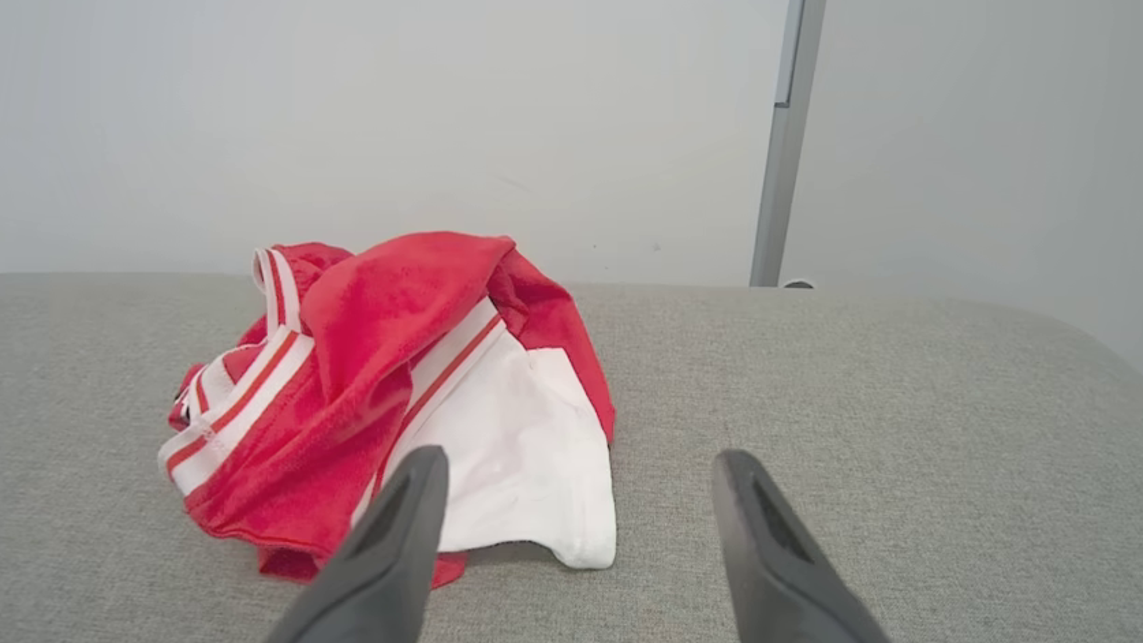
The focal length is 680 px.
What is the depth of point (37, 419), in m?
0.35
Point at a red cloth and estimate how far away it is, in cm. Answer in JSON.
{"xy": [273, 468], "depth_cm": 23.0}
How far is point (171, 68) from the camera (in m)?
0.64
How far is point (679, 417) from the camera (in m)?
0.35
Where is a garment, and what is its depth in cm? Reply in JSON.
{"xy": [418, 346], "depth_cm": 26.9}
